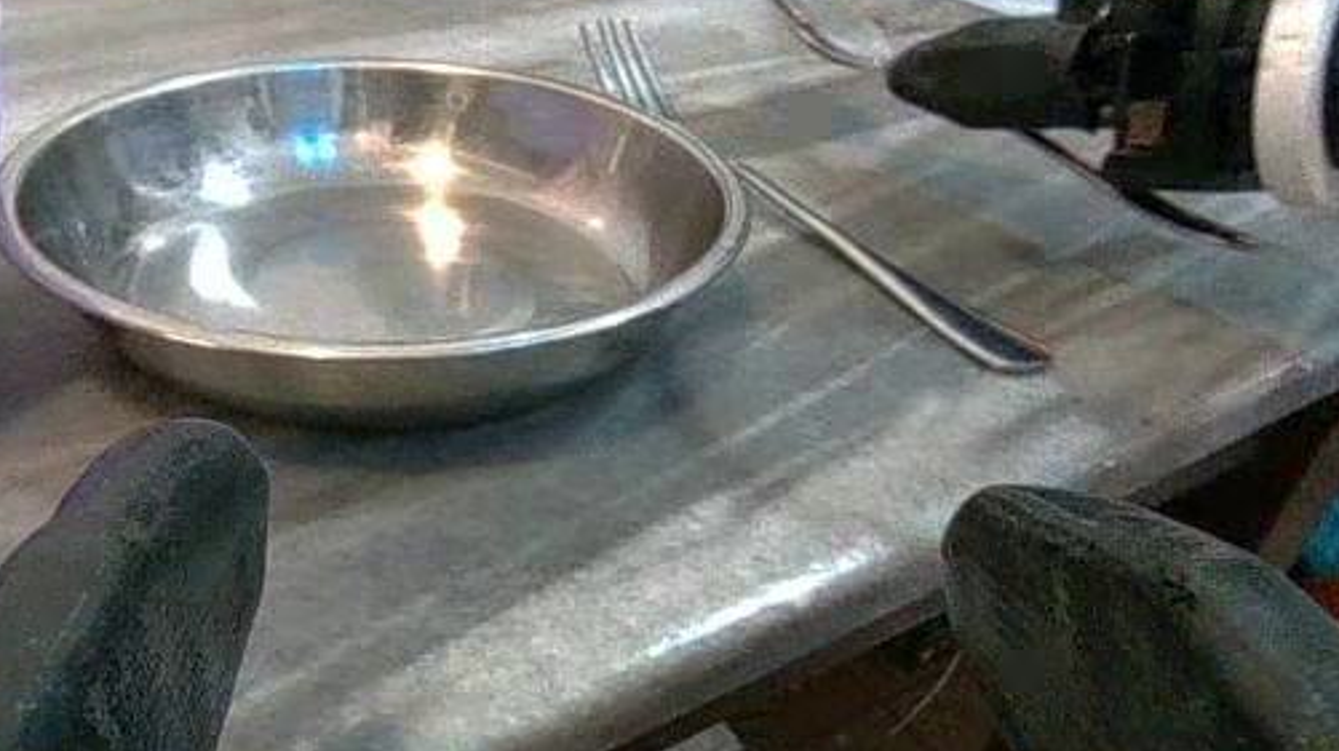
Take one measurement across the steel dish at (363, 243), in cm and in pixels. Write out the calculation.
Physical size ≈ 14.1 cm
Edges: (1, 243), (741, 243)
Apparent size = 741 − 1 = 740 px
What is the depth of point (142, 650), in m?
0.071
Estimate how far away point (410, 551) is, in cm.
18.0
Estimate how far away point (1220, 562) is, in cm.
7.4
